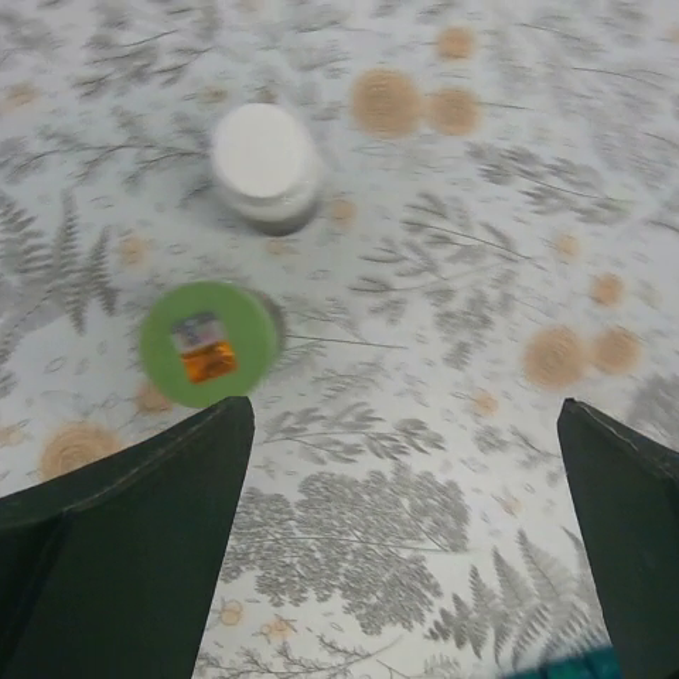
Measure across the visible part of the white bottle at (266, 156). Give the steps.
True size ≈ 5.2 cm
Opposite edges: (258, 223), (273, 105)
Size in the image = √((273 − 258)² + (223 − 105)²) = 119 px
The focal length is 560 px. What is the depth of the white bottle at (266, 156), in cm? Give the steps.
Depth = focal length × true size ÷ size in the image = 560 × 5.2 ÷ 119 = 24.5 cm
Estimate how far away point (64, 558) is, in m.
0.069
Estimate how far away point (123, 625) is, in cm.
8.3
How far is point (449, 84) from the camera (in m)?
0.317
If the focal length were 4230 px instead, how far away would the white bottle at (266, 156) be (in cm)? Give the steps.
Depth = focal length × true size ÷ size in the image = 4230 × 5.2 ÷ 119 = 184.8 cm
